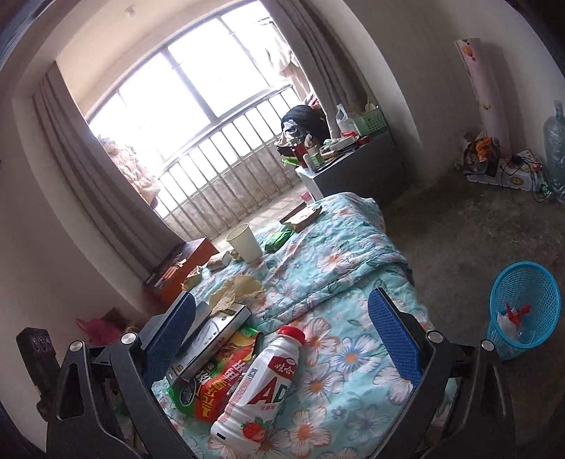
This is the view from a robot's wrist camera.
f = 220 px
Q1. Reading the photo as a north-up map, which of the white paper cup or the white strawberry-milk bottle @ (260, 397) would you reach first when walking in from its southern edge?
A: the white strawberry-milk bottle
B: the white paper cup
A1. A: the white strawberry-milk bottle

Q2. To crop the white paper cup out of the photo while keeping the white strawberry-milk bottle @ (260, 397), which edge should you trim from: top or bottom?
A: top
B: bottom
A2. A: top

